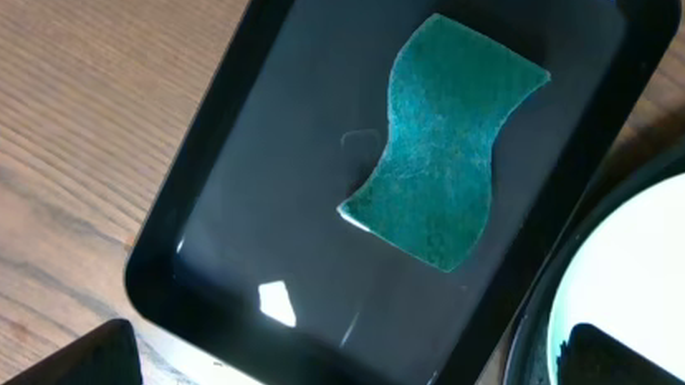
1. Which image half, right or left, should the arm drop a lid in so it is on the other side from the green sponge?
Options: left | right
left
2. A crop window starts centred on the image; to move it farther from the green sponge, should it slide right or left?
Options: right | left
left
